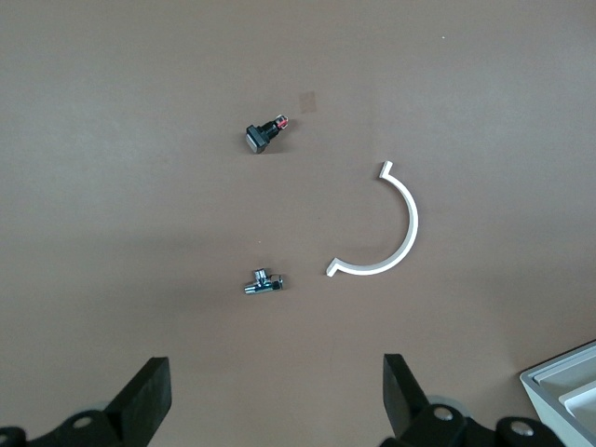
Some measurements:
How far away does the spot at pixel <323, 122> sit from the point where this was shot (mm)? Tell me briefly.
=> Close to 540 millimeters.
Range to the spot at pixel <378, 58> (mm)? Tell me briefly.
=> 524 millimeters from the camera.
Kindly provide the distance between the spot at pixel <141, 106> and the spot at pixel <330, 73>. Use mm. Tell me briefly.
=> About 290 millimeters.
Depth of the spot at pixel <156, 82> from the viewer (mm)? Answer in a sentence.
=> Its depth is about 541 millimeters.
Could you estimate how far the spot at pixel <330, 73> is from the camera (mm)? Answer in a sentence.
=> Its depth is about 530 millimeters.
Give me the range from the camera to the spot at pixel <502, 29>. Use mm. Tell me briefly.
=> Around 513 millimeters.
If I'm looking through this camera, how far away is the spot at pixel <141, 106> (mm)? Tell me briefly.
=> 547 millimeters, roughly.
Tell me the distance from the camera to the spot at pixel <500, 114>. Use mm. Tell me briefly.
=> Depth: 530 millimeters.
